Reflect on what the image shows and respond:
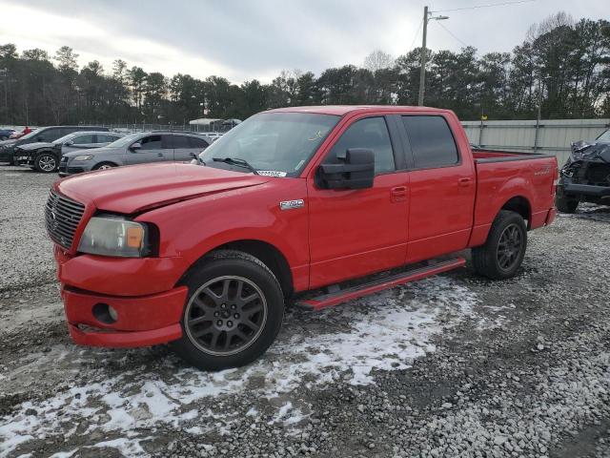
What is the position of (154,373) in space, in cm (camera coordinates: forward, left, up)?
(326, 103, -99)

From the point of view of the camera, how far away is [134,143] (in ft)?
43.2

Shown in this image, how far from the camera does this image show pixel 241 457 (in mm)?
2490

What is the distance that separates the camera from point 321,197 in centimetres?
367

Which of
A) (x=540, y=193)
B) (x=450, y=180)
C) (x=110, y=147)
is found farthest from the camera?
(x=110, y=147)

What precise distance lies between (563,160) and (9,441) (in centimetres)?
2108

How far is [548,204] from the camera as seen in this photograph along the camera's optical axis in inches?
234

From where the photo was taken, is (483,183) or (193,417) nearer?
(193,417)

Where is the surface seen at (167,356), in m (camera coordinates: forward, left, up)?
(3.49, 1.01, -0.93)

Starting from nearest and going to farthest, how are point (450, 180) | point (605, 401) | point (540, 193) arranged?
1. point (605, 401)
2. point (450, 180)
3. point (540, 193)

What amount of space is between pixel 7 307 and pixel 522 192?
5493 millimetres

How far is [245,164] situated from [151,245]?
127cm

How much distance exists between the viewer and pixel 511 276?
18.4 ft

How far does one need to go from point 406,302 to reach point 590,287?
226 cm

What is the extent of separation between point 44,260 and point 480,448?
17.7 feet

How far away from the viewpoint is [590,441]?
2.71 metres

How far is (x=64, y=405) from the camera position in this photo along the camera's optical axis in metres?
2.89

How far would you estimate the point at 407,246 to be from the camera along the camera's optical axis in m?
4.38

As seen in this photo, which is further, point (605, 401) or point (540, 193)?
point (540, 193)

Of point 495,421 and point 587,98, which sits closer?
point 495,421

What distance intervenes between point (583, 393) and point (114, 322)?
3.09m

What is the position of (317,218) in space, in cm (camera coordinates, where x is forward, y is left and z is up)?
(366, -10, 8)

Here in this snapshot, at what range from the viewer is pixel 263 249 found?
139 inches
